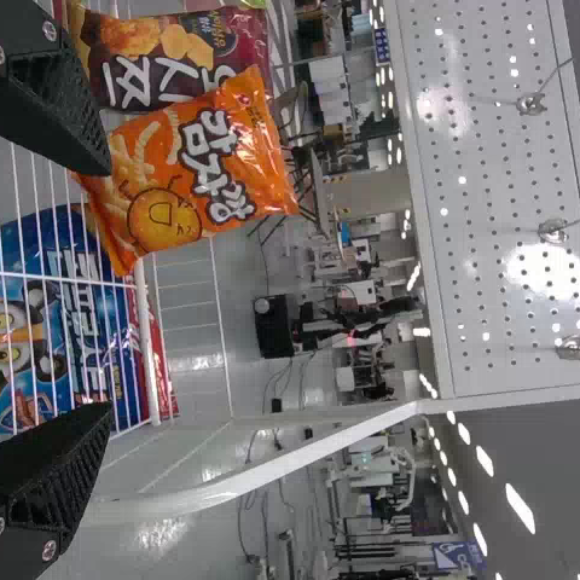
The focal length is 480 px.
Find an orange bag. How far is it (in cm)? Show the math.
Position in the image: (198, 163)
Opposite edges: (91, 205), (278, 138)
Span in the image = √((278 − 91)² + (205 − 138)²) = 199 px
Actual span ≈ 21.6 cm
Distance from the camera = focal length × actual span ÷ span in the image = 480 × 21.6 ÷ 199 = 52.1 cm
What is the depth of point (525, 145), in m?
0.520
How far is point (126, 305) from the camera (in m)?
0.566
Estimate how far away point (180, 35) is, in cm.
51.8
